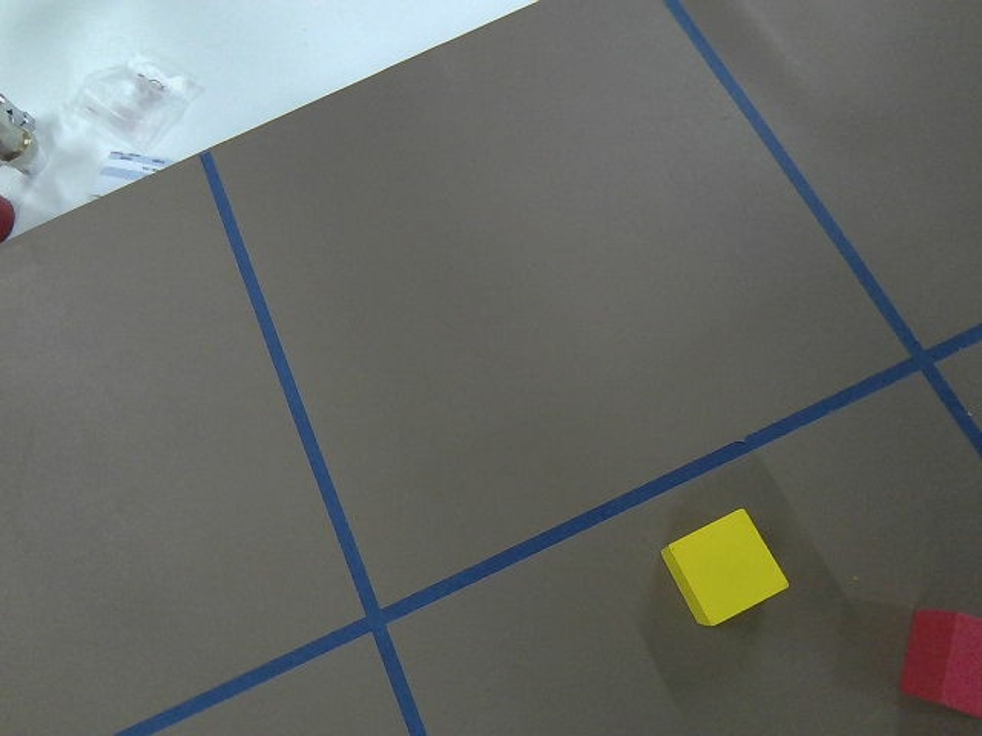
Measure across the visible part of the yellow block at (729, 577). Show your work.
Real span ~ 5.0 cm
Opposite edges: (703, 528), (746, 609)
Span in the image = sqrt((746 - 703)**2 + (609 - 528)**2) = 92 px
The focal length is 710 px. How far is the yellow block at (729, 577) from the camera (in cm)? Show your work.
Depth = focal length * real span / span in the image = 710 * 5.0 / 92 = 38.6 cm
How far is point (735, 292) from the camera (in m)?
0.507
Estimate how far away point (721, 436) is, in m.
0.479
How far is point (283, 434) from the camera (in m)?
0.512
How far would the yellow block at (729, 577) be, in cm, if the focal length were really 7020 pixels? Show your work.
Depth = focal length * real span / span in the image = 7020 * 5.0 / 92 = 381.5 cm
